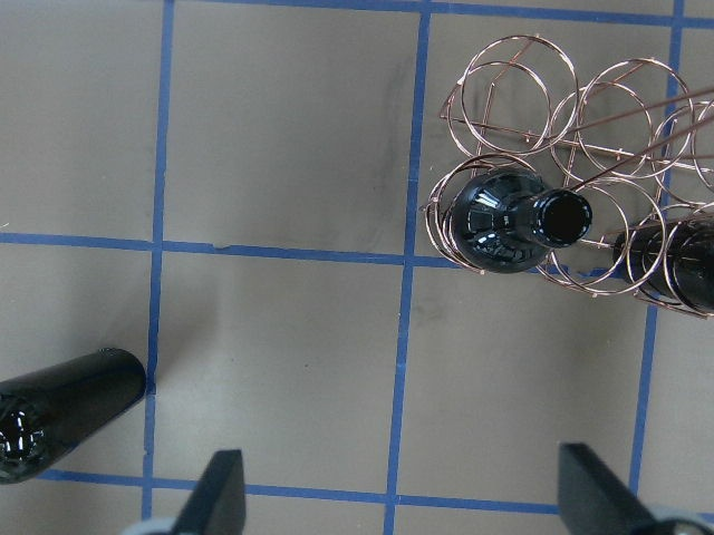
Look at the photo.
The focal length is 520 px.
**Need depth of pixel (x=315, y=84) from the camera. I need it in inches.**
19.4

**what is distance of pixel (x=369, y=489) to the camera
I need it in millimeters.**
517

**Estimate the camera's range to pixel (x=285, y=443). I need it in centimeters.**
51.6

